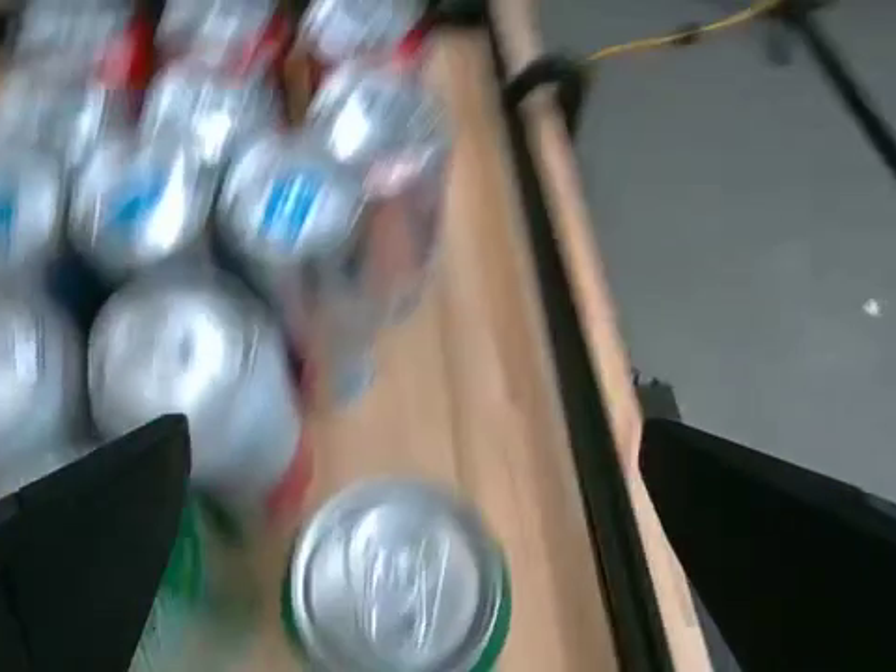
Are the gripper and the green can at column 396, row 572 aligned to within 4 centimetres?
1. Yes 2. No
2
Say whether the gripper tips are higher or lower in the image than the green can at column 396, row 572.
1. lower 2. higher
2
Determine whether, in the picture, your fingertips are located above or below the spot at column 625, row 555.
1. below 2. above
2
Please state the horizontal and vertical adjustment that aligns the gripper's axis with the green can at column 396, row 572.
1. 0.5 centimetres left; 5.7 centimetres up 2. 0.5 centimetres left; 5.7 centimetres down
2
